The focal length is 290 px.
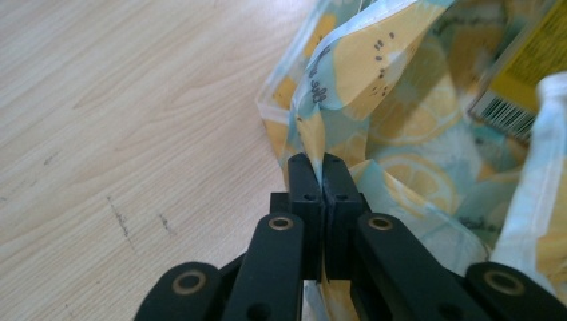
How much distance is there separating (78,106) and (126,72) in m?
0.041

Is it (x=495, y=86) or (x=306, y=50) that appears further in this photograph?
(x=306, y=50)

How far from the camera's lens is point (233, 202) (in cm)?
15.7

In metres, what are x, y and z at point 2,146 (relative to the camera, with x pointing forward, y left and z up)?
(0.202, 0.198, 0.010)

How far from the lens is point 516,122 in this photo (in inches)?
5.26

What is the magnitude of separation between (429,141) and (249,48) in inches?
5.05

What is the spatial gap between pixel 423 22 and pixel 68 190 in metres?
0.209

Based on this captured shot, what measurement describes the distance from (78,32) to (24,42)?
5.1 cm

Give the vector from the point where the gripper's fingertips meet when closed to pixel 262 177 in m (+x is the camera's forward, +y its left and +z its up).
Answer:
(0.046, 0.021, -0.002)

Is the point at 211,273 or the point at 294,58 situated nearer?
the point at 211,273

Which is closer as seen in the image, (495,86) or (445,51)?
(495,86)

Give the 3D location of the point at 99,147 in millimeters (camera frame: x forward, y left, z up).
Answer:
(187, 119, 8)

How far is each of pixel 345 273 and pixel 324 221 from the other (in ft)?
0.050

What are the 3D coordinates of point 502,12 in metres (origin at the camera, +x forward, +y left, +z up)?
(0.169, -0.128, 0.087)

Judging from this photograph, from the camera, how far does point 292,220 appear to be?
0.073 m

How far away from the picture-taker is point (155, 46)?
21.5cm

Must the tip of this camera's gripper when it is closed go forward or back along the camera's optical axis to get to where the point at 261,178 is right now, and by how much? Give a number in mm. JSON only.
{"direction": "forward", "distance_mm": 46}

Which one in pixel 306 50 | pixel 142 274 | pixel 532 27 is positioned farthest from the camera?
pixel 306 50

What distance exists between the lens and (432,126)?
15.4cm

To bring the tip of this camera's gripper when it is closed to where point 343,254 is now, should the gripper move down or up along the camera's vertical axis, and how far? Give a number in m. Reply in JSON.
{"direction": "down", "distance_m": 0.018}

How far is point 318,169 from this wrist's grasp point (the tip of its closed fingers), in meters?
0.020

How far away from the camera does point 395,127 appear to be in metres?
0.158

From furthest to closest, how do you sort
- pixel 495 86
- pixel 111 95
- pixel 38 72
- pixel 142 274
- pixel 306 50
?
pixel 38 72 > pixel 111 95 > pixel 306 50 > pixel 142 274 > pixel 495 86

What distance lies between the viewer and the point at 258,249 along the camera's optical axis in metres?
0.062

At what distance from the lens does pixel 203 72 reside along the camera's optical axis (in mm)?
196

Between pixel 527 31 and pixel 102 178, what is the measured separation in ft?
0.738

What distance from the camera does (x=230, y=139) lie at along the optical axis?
0.565 ft
